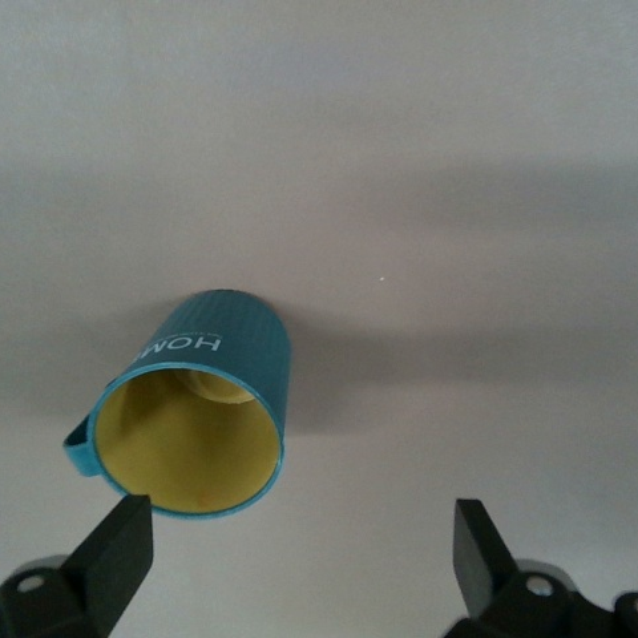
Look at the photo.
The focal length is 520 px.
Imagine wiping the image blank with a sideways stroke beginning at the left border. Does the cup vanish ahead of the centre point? yes
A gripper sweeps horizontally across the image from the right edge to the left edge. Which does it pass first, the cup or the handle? the cup
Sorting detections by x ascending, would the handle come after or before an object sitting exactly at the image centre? before
